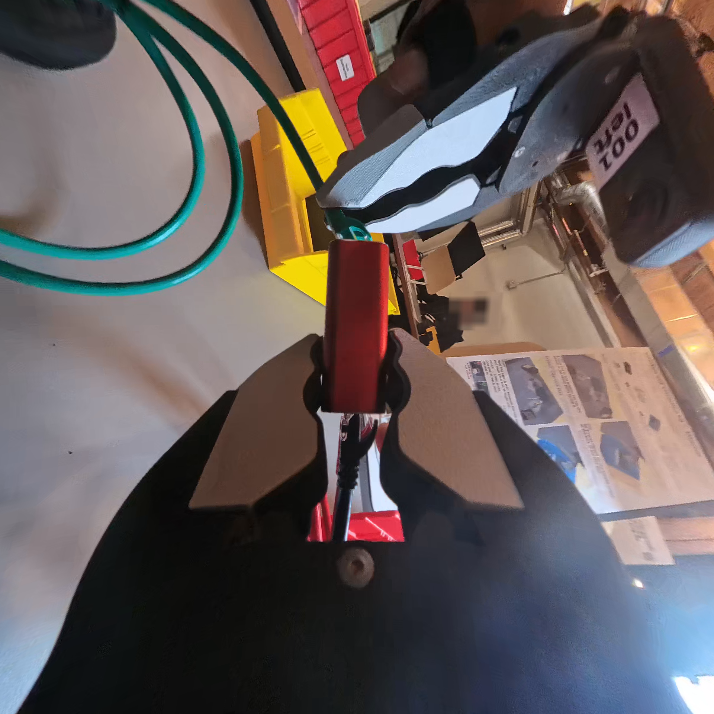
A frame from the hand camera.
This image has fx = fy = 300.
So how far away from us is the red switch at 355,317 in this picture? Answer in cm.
10.7 cm

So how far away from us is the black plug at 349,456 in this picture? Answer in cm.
11.1 cm

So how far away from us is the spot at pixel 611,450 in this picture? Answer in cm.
51.3 cm

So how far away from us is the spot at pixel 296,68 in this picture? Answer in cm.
63.7 cm

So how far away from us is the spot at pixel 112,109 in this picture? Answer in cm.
20.3 cm

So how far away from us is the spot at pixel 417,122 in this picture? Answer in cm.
12.1 cm

